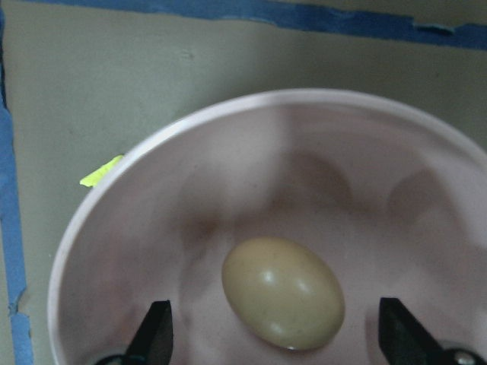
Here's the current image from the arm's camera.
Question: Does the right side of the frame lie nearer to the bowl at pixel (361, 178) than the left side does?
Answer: Yes

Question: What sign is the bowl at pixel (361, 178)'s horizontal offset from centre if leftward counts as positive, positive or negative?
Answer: Negative

